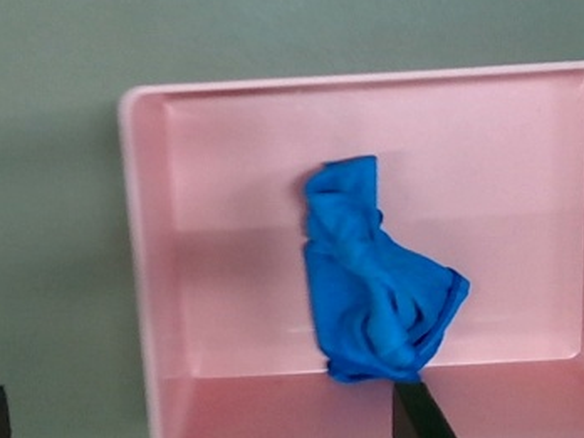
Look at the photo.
Query: what depth is the spot at pixel (x=36, y=232) at
Use centimeters. Roughly is fine. Number only.
Result: 46
Query: How much distance separates the camera from the spot at pixel (x=148, y=215) in centimeters? Roughly is fine. Number only.
Result: 40
Query: is the camera less than 83 centimetres away from the spot at pixel (x=17, y=257)
Result: Yes
Query: Does the spot at pixel (x=272, y=344) appear deeper in the image than the spot at pixel (x=128, y=4)?
Result: Yes
Query: Please tell me the depth of the spot at pixel (x=20, y=29) as seen from the camera. Use centimeters. Roughly is fine. Number only.
Result: 43
Query: Measure how far the spot at pixel (x=17, y=257) and the spot at pixel (x=504, y=381) are from each other. Use centimeters. Roughly is fine. Number only.
Result: 36
Query: distance from the spot at pixel (x=148, y=215) to the spot at pixel (x=272, y=344) in centimeters? Roughly is fine. Number only.
Result: 16
Query: Does the spot at pixel (x=504, y=381) lie beyond 90 centimetres of the camera?
Result: No
